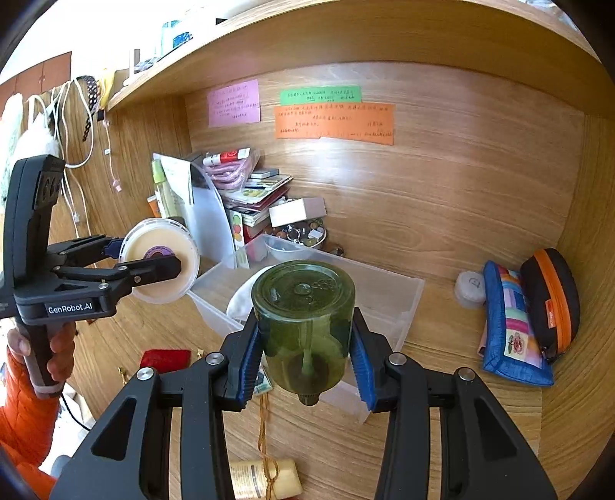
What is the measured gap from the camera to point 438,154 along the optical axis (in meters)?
0.283

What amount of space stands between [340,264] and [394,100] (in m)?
0.253

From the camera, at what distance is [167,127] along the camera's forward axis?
1.401 feet

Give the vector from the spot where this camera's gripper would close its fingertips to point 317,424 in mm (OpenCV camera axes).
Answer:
(13, 140, 74)

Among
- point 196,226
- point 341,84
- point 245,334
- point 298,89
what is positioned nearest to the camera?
point 245,334

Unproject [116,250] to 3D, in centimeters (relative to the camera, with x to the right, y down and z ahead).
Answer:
(-18.2, -0.5, 17.8)

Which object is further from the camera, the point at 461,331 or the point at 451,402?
the point at 461,331

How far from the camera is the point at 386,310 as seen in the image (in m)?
0.314

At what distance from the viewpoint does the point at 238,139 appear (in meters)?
0.440

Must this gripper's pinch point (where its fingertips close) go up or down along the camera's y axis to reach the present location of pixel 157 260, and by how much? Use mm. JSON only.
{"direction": "up", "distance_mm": 33}

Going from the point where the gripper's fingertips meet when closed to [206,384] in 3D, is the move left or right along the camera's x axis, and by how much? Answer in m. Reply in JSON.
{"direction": "left", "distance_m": 0.032}

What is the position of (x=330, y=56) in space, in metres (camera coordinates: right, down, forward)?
(0.037, -0.273, 0.239)

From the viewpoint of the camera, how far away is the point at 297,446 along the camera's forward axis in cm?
18.3

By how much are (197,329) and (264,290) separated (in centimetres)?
27.5

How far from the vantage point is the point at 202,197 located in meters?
0.386

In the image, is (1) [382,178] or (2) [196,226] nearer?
(1) [382,178]

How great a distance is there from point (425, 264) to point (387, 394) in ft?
1.213

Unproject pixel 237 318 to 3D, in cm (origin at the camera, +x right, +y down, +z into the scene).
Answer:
(-7.2, 6.8, 24.6)

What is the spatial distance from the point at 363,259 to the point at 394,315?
15.3 cm

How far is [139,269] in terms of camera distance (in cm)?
13.8

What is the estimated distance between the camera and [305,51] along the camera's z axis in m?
0.214

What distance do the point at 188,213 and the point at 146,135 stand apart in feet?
0.705

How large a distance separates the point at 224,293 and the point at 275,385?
16.0 centimetres

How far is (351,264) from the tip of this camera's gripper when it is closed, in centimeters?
19.2

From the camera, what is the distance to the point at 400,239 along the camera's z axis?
15.17 inches

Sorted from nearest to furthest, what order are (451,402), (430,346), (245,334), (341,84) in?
(451,402) < (245,334) < (430,346) < (341,84)

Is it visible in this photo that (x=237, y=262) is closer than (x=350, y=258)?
Yes
